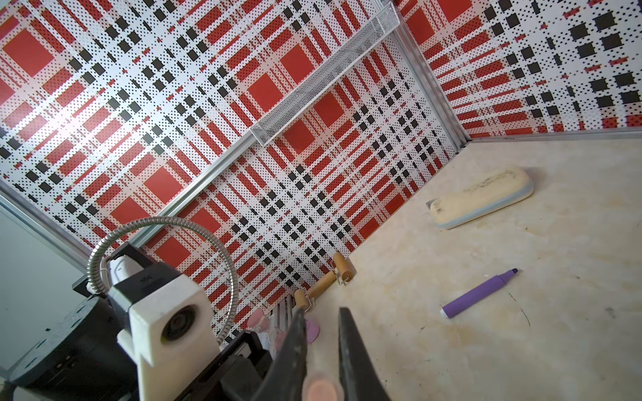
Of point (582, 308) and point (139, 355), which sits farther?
point (582, 308)

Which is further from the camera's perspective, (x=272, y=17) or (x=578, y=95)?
(x=272, y=17)

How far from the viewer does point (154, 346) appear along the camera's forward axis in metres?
0.112

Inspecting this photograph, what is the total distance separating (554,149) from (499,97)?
0.188m

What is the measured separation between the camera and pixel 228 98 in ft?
1.958

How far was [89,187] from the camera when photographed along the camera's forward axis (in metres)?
0.571

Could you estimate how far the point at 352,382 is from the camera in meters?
0.060

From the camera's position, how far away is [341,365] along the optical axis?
70 millimetres

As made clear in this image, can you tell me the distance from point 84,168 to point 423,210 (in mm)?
866

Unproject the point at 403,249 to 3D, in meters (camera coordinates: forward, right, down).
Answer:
(0.528, 0.189, 0.113)

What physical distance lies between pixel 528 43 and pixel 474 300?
474 millimetres

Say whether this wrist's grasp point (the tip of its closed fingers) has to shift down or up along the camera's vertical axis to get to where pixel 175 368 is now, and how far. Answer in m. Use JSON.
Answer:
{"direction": "down", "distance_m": 0.045}

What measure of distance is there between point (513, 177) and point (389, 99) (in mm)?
399

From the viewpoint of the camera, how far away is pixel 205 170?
1.958ft

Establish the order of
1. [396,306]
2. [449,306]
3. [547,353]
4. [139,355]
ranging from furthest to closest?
[396,306] → [449,306] → [547,353] → [139,355]

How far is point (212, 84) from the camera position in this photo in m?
0.585

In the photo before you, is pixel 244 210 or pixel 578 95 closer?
pixel 578 95

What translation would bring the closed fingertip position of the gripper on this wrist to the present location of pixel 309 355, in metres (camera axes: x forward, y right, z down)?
(0.386, -0.031, 0.265)

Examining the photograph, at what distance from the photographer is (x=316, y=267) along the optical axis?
0.735m

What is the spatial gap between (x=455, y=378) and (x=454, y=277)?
14.8 centimetres

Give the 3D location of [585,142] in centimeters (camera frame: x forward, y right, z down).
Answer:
(41.0, 48.1, -9.3)

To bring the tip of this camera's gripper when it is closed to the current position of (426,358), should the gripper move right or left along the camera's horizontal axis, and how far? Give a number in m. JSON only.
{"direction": "right", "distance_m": 0.149}

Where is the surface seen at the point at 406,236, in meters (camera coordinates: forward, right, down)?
(0.556, 0.205, 0.091)

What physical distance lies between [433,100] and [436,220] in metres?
0.406

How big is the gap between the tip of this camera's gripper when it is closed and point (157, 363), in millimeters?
93

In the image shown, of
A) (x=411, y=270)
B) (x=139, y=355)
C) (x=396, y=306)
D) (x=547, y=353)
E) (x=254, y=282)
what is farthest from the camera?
(x=254, y=282)

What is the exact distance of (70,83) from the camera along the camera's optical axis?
525 millimetres
